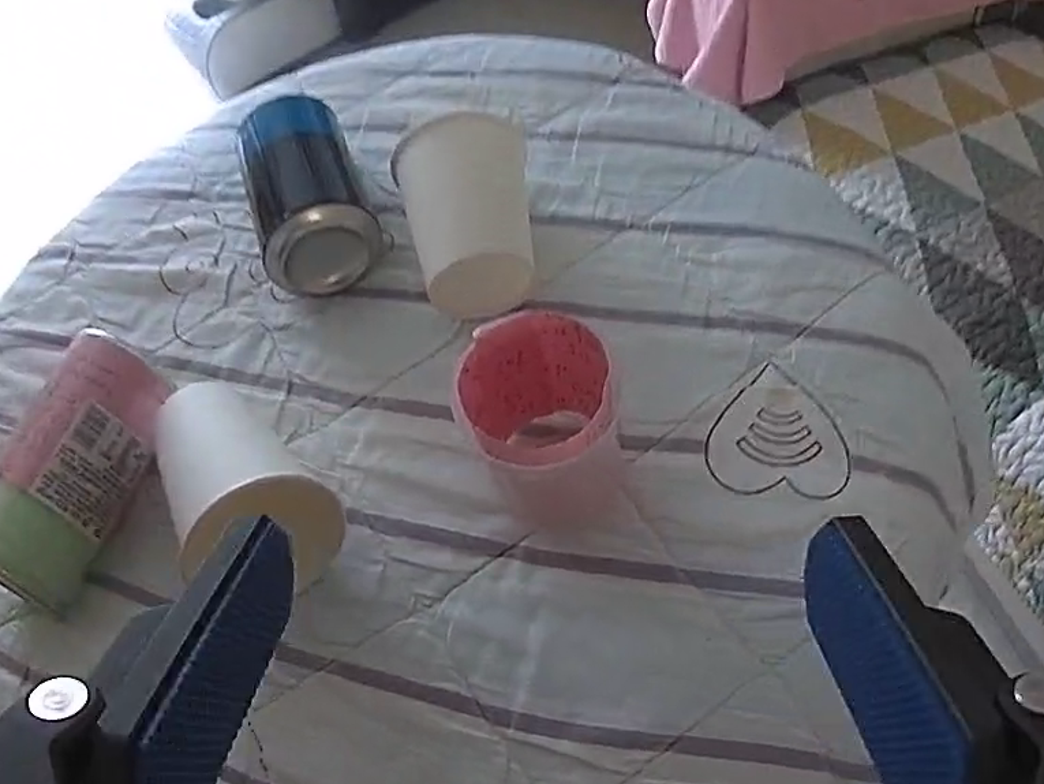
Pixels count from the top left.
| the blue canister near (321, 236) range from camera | 423 millimetres |
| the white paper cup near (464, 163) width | 59 millimetres |
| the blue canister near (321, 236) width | 59 millimetres |
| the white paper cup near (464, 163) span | 106 millimetres |
